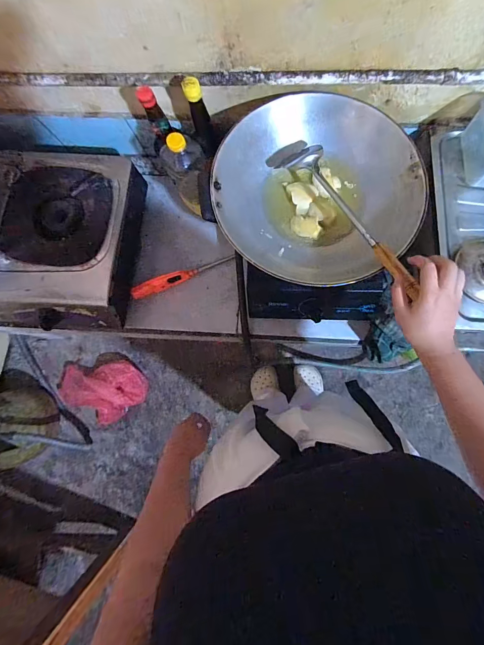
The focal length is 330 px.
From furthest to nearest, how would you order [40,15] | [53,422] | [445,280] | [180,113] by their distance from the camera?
[53,422]
[180,113]
[40,15]
[445,280]

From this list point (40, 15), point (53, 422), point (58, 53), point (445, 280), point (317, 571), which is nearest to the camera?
point (317, 571)

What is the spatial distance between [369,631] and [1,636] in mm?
965

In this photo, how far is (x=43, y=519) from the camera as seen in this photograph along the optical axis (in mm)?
1316

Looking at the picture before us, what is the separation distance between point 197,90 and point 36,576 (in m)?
1.521

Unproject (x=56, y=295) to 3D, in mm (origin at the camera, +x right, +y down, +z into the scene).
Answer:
(-383, -64, 725)

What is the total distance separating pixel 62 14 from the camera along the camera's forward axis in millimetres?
505

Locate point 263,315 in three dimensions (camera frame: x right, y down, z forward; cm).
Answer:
(5.0, -2.3, 74.4)

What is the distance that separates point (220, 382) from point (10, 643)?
31.42 inches

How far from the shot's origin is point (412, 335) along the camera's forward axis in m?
0.444

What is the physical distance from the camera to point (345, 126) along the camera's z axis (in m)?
0.567

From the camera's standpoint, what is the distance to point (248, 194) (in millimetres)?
631

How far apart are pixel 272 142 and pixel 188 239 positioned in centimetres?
30.5

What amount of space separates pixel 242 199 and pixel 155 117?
223mm

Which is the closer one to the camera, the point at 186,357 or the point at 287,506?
the point at 287,506

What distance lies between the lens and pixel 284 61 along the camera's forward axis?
0.536 m

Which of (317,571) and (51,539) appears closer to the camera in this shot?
(317,571)

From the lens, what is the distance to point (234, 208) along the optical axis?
606mm

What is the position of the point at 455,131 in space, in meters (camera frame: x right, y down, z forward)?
(0.445, -0.399, 0.611)

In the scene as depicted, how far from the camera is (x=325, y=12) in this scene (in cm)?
44.2

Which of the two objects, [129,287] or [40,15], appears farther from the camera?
[129,287]

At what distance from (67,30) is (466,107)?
2.495ft

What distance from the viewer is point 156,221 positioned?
0.801 metres
